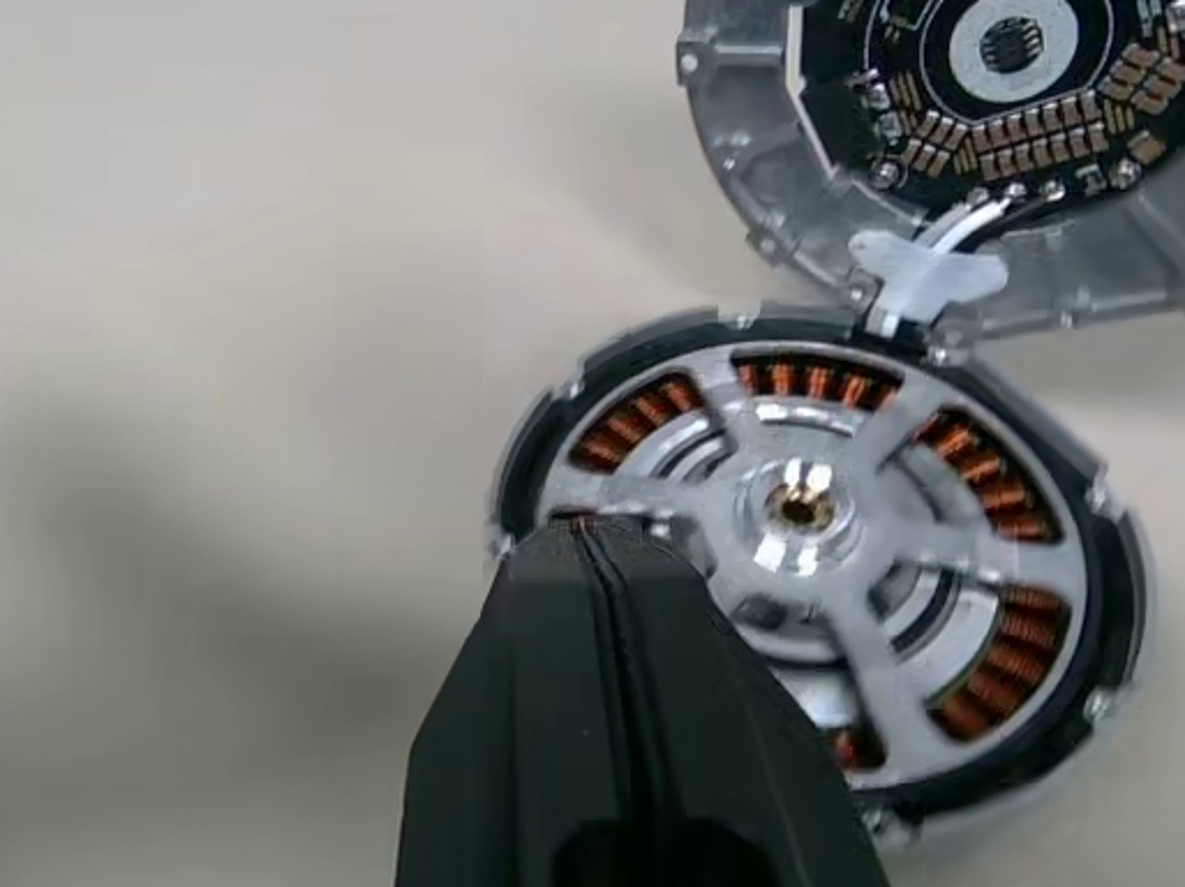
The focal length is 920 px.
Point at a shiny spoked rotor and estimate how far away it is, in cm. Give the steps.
Position in the image: (927, 560)
Endpoints: (602, 351), (1096, 717)
Size in pixels = √((1096 − 602)² + (717 − 351)²) = 615 px
Real size ≈ 9.0 cm
Distance from the camera = focal length × real size / size in pixels = 920 × 9.0 / 615 = 13.5 cm
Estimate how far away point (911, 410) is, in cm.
14.8
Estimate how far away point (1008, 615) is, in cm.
12.8
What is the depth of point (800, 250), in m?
0.157
